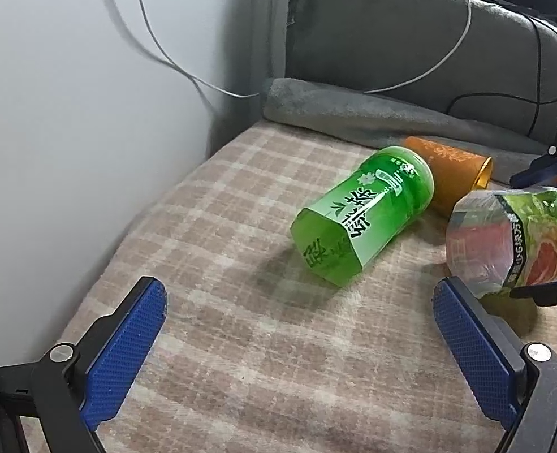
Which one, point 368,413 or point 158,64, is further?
point 158,64

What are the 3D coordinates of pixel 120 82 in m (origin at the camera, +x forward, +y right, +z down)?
(0.257, -0.137, -0.118)

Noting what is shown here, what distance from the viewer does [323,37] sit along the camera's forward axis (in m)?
0.386

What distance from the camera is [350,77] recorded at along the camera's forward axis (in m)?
0.409

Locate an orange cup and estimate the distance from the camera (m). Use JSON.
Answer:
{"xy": [448, 175], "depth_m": 0.274}

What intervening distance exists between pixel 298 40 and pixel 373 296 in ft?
1.090

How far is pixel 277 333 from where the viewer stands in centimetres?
21.8

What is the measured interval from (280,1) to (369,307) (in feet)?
1.220

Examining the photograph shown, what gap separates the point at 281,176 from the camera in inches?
13.46

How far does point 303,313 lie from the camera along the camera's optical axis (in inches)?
9.05

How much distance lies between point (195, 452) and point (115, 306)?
0.372 ft

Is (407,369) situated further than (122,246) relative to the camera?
No

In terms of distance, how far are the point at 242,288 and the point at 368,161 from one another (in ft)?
0.459

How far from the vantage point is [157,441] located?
0.159m

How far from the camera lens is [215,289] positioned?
23.9 centimetres

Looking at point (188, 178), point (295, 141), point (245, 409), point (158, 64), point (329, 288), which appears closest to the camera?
point (245, 409)

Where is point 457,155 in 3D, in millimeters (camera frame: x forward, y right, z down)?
(277, 159, -61)

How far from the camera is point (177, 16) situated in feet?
0.935

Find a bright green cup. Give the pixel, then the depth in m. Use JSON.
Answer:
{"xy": [363, 220], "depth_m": 0.222}

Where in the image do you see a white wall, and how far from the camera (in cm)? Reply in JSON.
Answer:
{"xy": [24, 61], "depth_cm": 16.3}
